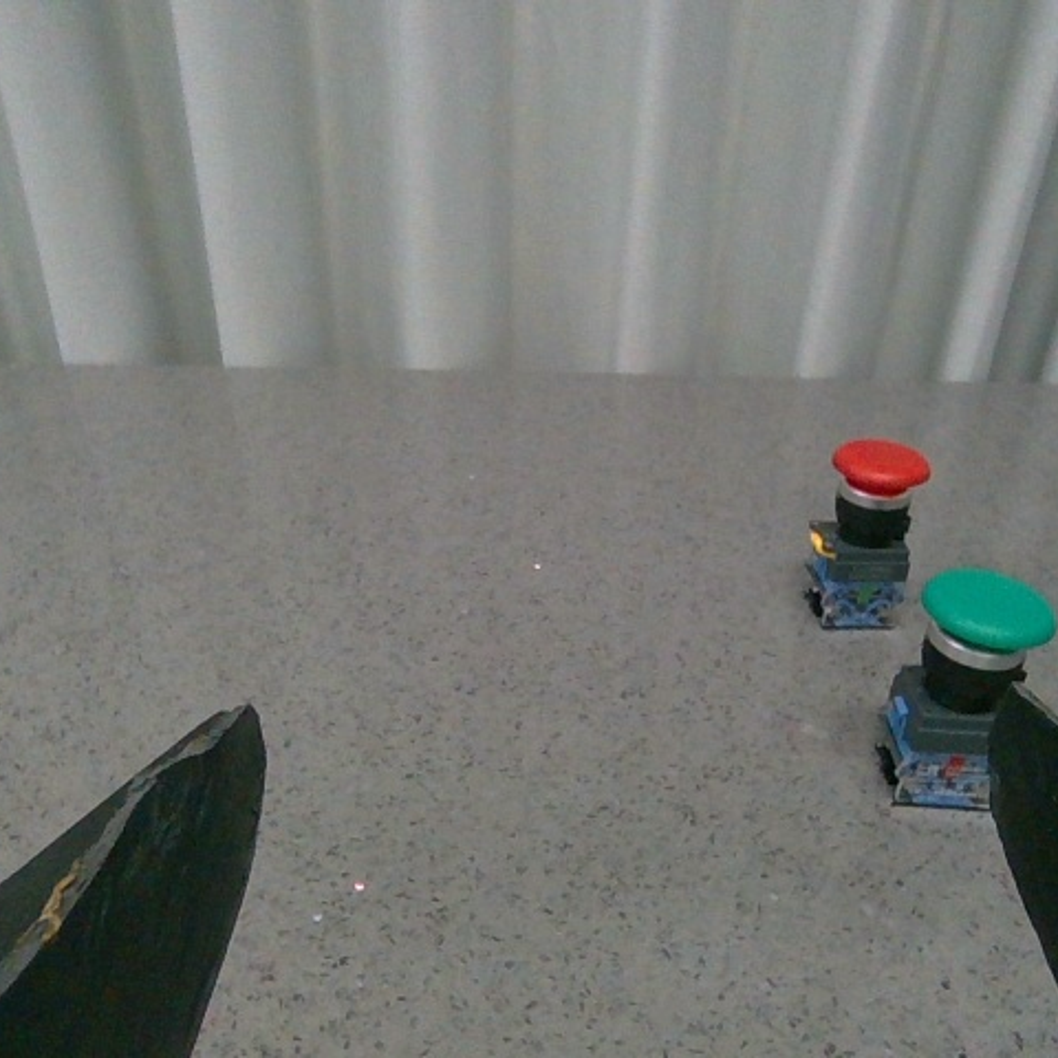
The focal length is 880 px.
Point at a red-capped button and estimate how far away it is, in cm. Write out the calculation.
Location: (880, 468)
Opposite edges: (836, 468), (929, 468)
Apparent size = 929 - 836 = 93 px
Real size ≈ 3.6 cm
Distance from the camera = focal length × real size / apparent size = 880 × 3.6 / 93 = 34.1 cm
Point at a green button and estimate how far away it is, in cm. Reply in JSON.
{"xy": [984, 607], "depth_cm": 26.5}
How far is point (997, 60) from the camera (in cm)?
58.8
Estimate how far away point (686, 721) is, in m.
0.33
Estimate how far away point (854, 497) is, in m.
0.35
